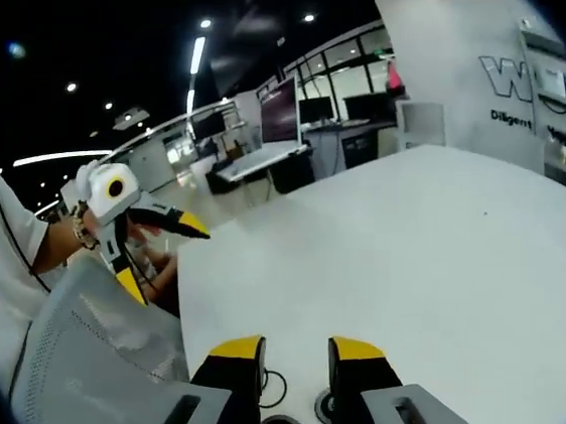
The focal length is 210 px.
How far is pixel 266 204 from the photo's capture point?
616 millimetres

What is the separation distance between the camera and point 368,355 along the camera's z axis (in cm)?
7.2

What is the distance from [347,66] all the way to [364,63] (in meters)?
0.346

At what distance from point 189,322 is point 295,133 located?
1.897 feet

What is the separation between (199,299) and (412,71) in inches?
103.36

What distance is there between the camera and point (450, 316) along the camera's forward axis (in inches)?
6.57

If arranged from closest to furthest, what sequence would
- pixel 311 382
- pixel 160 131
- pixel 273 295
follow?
pixel 311 382 < pixel 273 295 < pixel 160 131

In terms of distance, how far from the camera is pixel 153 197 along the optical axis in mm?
266

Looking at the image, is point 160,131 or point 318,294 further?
point 160,131

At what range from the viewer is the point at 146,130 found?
13.947ft

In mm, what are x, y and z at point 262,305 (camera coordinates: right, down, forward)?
(-30, 130, 277)

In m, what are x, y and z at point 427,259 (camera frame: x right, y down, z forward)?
(0.217, 0.067, 0.261)

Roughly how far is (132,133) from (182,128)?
4.342 ft

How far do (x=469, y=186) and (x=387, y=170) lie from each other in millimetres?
281

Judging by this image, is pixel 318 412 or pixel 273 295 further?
pixel 273 295

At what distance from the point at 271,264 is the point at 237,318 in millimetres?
119

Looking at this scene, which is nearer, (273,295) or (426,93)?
(273,295)

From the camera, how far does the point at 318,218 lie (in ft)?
1.515

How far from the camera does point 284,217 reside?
0.510 m

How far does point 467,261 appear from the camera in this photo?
0.733 ft

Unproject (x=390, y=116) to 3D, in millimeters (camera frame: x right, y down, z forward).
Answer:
(1284, -1214, 2195)

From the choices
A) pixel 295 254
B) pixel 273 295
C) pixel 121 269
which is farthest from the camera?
pixel 295 254

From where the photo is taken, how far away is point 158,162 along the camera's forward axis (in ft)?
14.930
